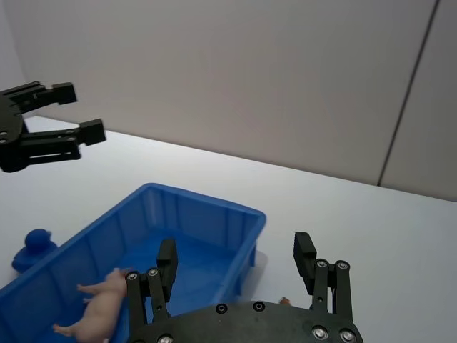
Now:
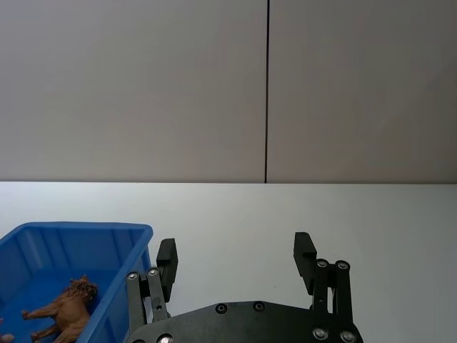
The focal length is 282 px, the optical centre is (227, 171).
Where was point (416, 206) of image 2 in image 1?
out of view
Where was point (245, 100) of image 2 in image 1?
[381, 91]
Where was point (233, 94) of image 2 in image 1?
[368, 83]
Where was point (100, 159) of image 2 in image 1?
[209, 128]
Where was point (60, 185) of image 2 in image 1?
[169, 146]
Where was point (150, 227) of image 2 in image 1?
[264, 215]
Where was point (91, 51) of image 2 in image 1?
[223, 20]
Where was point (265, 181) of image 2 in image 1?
[378, 184]
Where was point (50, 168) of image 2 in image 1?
[163, 129]
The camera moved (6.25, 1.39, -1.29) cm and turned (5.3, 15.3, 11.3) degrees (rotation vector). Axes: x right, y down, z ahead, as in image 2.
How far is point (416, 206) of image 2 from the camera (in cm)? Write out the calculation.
Same point in image 1: out of view, so can't triangulate
Depth by eye ~ 48.6 cm
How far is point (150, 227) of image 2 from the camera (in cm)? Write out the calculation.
Same point in image 1: (264, 215)
Lens distortion: small
Without the rotation = (264, 215) rotated by (-5.3, -15.3, -11.3) degrees = (199, 241)
Disparity in x = 199 - 150 = 49 px
Pixels from centre = 199 - 227 = -28 px
Depth = (focal length * move right - pixels from centre * move ahead) / disparity = (282 * 6.25 - (-28) * (-1.29)) / 49 = (1762.5 - 36.12) / 49 = 1726.38 / 49 = 35.2 cm
